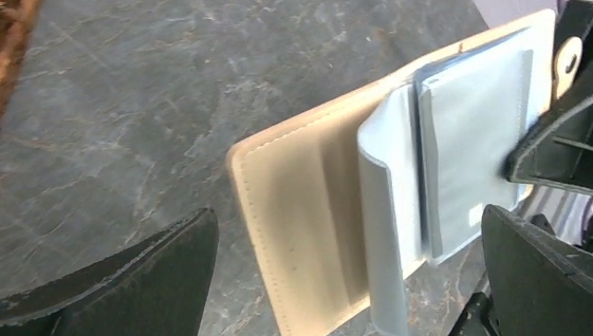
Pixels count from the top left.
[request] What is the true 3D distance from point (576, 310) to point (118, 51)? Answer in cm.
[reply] Just about 29.7 centimeters.
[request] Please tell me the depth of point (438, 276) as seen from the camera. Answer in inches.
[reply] Approximately 16.1 inches.
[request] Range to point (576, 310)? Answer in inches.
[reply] Looks like 3.2 inches.
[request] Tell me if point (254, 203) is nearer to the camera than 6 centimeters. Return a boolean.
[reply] false
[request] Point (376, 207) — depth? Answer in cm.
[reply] I'd say 14.8 centimeters.
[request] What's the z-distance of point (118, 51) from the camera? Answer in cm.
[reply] Estimated at 30.6 centimeters.
